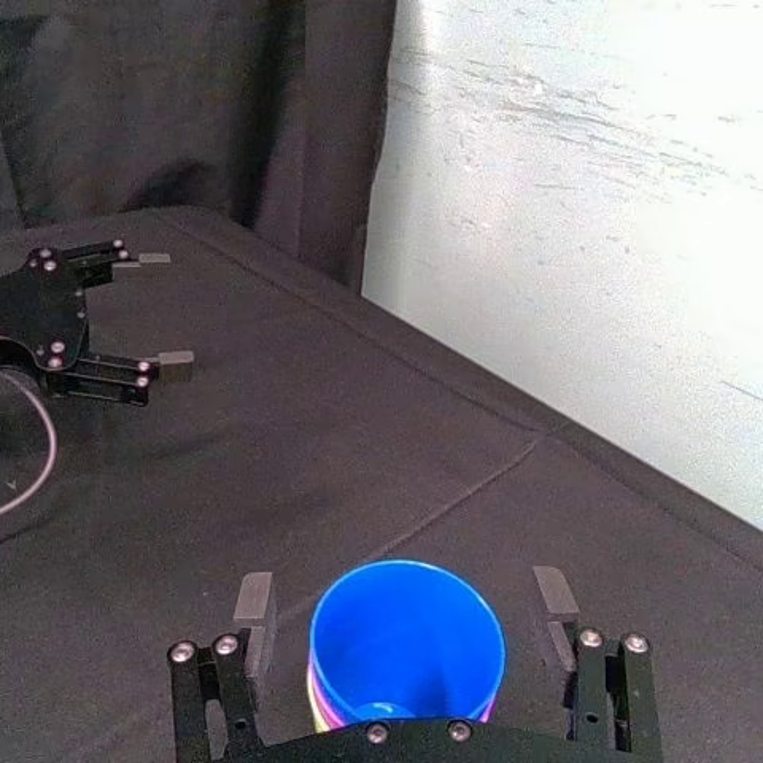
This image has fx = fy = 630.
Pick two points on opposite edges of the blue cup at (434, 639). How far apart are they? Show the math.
Physical size ~ 7.0 cm
Edge pixels: (310, 646), (503, 636)
Apparent size = sqrt((503 - 310)**2 + (646 - 636)**2) = 193 px
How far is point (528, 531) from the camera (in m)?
0.39
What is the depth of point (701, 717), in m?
0.30
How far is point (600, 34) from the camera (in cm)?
63.7
